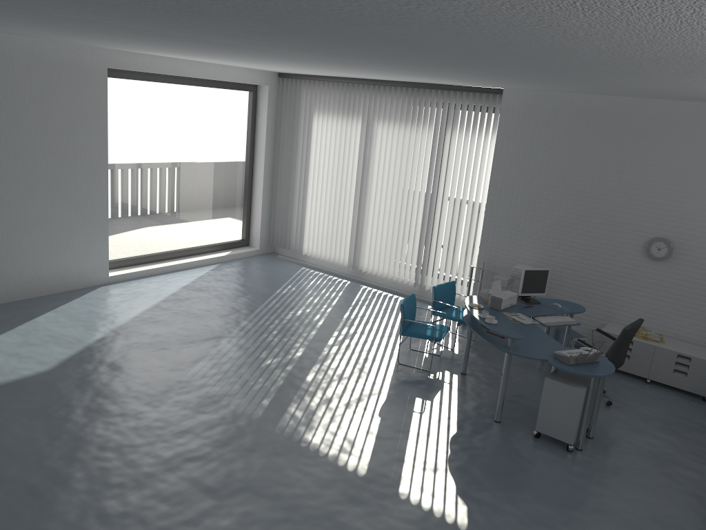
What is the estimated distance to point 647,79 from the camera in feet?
14.9

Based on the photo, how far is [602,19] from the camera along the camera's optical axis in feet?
7.16

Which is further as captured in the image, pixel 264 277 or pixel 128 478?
pixel 264 277

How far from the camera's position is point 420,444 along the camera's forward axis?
5.36 metres

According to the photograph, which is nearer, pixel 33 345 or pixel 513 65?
pixel 513 65

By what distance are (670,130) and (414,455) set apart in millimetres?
4804

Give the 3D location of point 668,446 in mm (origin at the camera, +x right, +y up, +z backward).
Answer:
(2972, -1705, -5761)

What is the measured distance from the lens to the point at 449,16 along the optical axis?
2.45 m

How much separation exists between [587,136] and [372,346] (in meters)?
3.70

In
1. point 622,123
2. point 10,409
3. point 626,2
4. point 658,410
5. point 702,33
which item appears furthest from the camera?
point 622,123

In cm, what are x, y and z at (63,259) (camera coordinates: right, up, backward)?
(-386, 8, -814)

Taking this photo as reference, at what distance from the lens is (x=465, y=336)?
8046mm

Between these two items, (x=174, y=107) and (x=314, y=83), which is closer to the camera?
(x=174, y=107)

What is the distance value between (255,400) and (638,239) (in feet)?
16.2

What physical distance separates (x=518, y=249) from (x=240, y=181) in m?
5.08

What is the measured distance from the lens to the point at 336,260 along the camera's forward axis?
10402 mm

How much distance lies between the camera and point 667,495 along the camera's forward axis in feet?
16.3

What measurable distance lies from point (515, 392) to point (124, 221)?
610 centimetres

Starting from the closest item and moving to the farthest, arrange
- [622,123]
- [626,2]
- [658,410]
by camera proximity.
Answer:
[626,2] → [658,410] → [622,123]

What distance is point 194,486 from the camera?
4509mm

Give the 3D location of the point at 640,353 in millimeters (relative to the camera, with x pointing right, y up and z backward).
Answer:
(3362, -1035, -7142)

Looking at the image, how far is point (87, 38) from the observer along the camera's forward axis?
631cm

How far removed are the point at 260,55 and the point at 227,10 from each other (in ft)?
11.2
